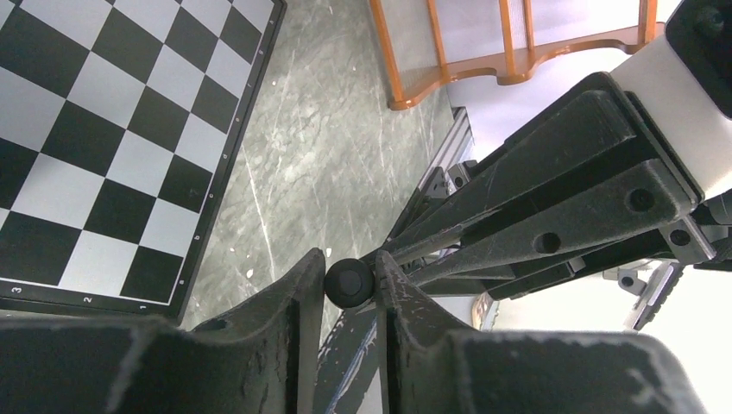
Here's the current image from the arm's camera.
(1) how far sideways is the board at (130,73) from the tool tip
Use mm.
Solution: 137 to the left
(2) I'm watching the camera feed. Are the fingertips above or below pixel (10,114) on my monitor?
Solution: below
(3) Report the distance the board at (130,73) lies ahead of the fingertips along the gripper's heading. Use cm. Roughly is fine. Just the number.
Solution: 12
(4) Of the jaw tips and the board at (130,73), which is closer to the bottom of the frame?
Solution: the jaw tips
